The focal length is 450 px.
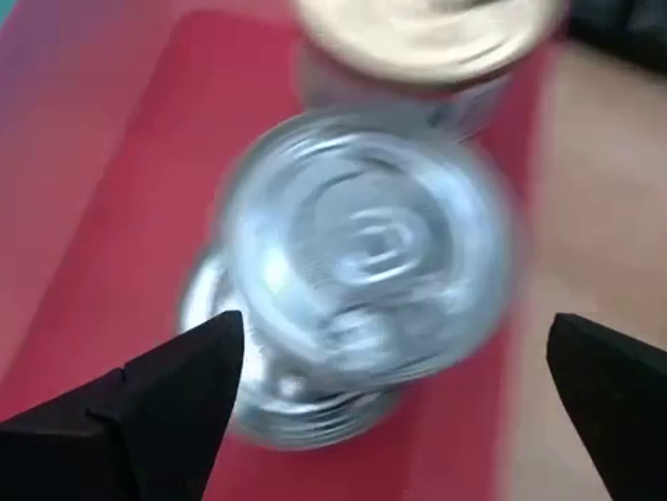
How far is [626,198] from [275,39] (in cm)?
19.5

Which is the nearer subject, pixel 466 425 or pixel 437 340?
pixel 437 340

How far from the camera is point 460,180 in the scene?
137 millimetres

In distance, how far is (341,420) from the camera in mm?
147

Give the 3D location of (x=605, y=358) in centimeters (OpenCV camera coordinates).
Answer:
(5.1, 2.0, 8.1)

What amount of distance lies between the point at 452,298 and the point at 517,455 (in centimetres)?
8.8

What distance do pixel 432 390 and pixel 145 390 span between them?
13.9cm

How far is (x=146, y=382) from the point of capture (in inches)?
2.74

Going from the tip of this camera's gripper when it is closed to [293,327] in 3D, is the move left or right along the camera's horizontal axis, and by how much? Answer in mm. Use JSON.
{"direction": "left", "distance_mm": 25}

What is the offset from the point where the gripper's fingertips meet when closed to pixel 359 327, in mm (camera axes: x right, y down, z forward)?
(-7, 3, 17)

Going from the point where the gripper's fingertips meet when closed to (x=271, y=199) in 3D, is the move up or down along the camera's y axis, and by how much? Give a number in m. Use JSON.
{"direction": "up", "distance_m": 0.034}

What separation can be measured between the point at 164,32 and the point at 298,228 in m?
0.17

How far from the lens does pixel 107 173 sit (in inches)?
8.44

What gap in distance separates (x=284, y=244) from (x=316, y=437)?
65mm

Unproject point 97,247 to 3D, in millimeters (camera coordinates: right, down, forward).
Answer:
(-104, -2, 203)

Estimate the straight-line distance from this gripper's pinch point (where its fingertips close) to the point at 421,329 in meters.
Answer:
0.02

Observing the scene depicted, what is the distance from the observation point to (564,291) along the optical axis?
19.5 cm

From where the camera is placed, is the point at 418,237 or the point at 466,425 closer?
the point at 418,237

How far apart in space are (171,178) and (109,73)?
2.75 inches

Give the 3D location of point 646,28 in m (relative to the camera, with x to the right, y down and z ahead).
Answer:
(0.161, -0.114, 0.224)

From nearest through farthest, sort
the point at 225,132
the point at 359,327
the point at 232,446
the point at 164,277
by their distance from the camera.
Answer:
the point at 359,327 → the point at 232,446 → the point at 164,277 → the point at 225,132

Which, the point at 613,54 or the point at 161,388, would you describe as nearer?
the point at 161,388

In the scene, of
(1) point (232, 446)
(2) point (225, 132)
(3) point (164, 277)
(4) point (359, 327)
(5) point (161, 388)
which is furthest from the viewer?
(2) point (225, 132)

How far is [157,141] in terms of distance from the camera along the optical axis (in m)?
0.22

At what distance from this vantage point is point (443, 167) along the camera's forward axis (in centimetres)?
13.7

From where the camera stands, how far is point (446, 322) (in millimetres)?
129

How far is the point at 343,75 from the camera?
0.14 meters
